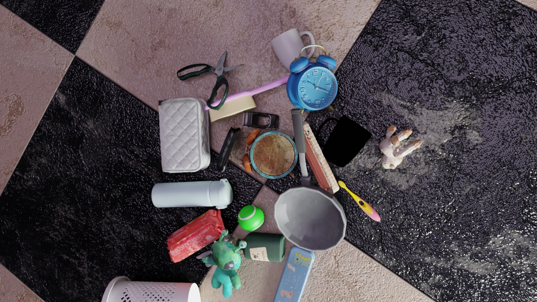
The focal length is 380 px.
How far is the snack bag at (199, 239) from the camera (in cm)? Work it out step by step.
Edges: (168, 252), (222, 218)
Physical size parallel to the image plane ~ 16.3 cm
Size in pixels = sqrt((222 - 168)**2 + (252 - 218)**2) = 64 px
Depth = focal length * physical size / size in pixels = 380 * 16.3 / 64 = 96.8 cm
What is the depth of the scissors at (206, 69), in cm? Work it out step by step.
Edges: (180, 68), (220, 108)
Physical size parallel to the image plane ~ 14.2 cm
Size in pixels = sqrt((220 - 180)**2 + (108 - 68)**2) = 57 px
Depth = focal length * physical size / size in pixels = 380 * 14.2 / 57 = 94.7 cm
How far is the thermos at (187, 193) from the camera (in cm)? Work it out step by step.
Edges: (151, 198), (232, 192)
Physical size parallel to the image plane ~ 21.1 cm
Size in pixels = sqrt((232 - 151)**2 + (198 - 192)**2) = 81 px
Depth = focal length * physical size / size in pixels = 380 * 21.1 / 81 = 99.0 cm
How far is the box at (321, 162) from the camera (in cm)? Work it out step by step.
Edges: (303, 122), (336, 191)
Physical size parallel to the image plane ~ 18.2 cm
Size in pixels = sqrt((336 - 303)**2 + (191 - 122)**2) = 76 px
Depth = focal length * physical size / size in pixels = 380 * 18.2 / 76 = 91.0 cm
